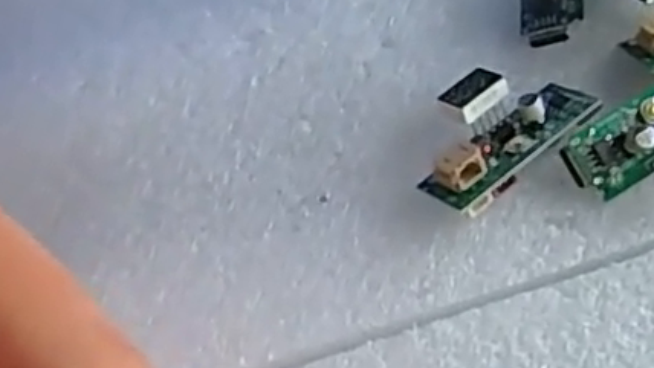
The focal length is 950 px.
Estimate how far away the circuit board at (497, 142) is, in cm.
18.7
